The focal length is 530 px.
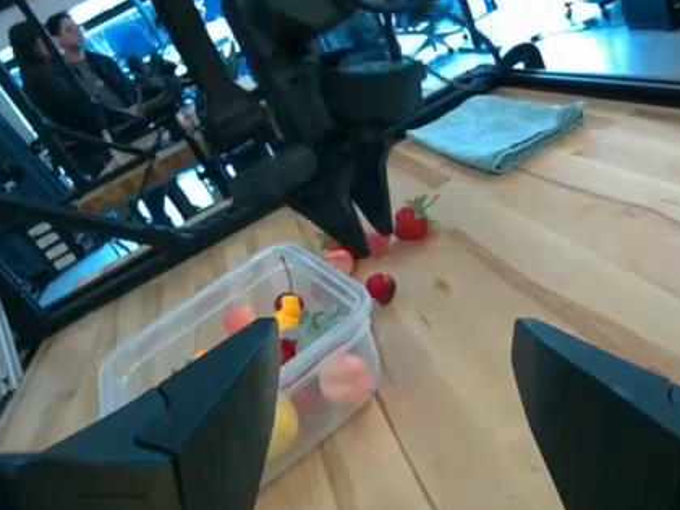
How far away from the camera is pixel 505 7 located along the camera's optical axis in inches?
148.94

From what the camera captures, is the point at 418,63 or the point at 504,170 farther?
the point at 504,170

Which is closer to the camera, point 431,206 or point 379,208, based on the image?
point 379,208

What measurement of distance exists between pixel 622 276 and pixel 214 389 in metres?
0.315

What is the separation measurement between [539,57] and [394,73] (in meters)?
0.493

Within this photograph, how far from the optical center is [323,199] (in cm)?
38.2

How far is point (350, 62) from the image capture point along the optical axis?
1.198 feet

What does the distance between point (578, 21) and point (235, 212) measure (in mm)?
3872

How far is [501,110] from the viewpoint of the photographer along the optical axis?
2.099ft

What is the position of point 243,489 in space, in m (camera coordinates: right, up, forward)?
(-0.015, -0.036, 0.081)

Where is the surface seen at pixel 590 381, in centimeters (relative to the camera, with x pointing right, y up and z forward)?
(3.7, -1.9, 7.7)

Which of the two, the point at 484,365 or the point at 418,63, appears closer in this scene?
the point at 484,365

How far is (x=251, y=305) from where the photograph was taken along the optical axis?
416 millimetres

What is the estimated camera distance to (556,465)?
0.088 metres

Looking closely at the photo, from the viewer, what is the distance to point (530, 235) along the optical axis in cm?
40.5

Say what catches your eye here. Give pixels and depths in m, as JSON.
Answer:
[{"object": "table", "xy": [590, 285], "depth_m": 0.328}]

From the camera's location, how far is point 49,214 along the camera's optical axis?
69.0 cm

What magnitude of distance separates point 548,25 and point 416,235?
3.968 meters
